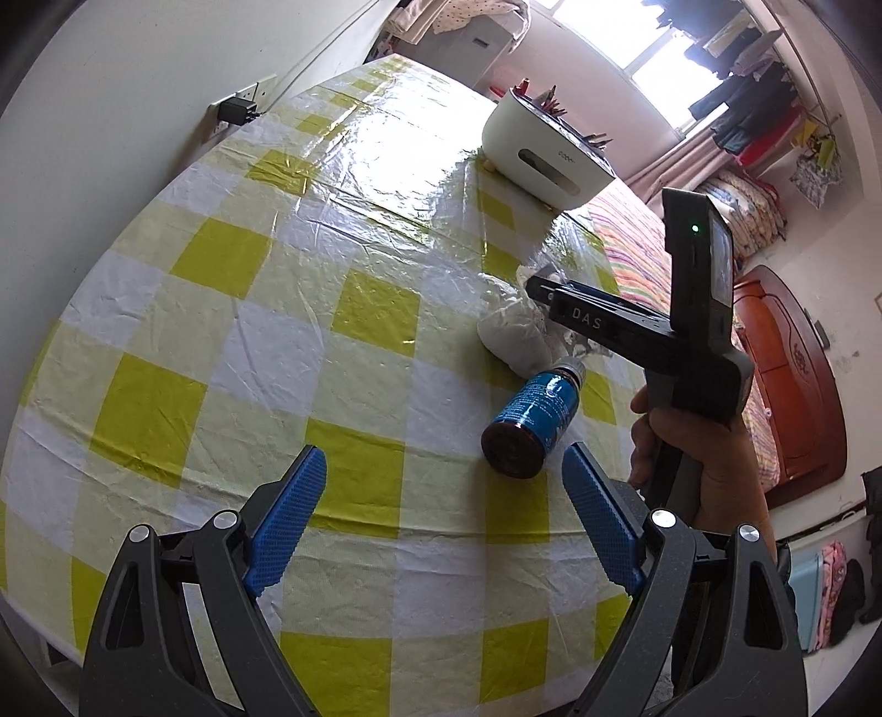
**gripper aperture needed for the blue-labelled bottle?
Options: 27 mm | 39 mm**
39 mm

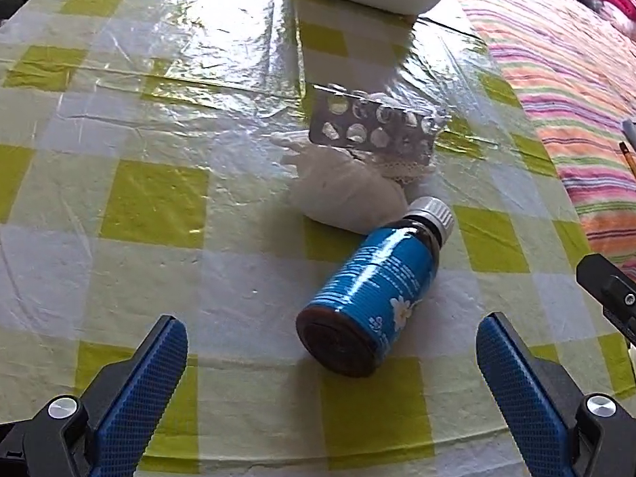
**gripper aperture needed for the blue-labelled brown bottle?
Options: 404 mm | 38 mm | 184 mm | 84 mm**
38 mm

